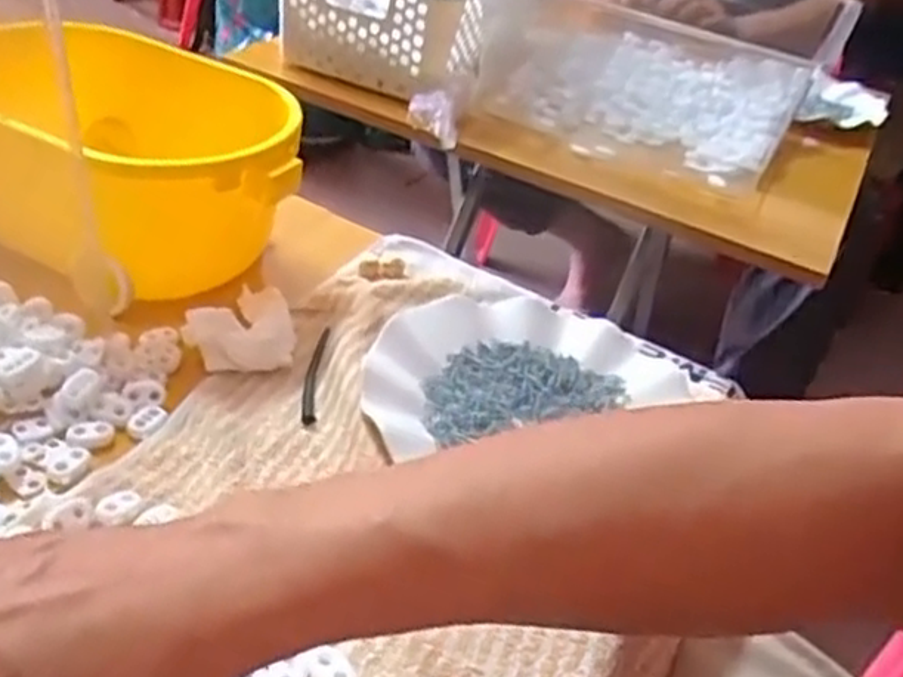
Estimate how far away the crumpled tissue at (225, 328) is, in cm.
53.5
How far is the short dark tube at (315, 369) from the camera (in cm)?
52.5
